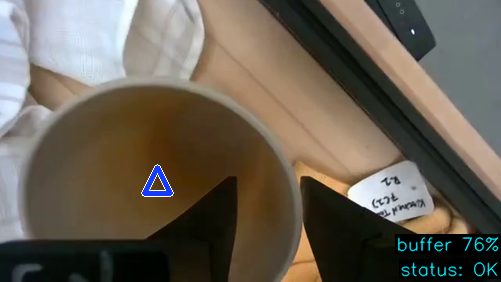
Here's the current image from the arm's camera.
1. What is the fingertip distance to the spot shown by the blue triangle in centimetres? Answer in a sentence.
Right now, the spot shown by the blue triangle is 7.4 centimeters from the gripper tips.
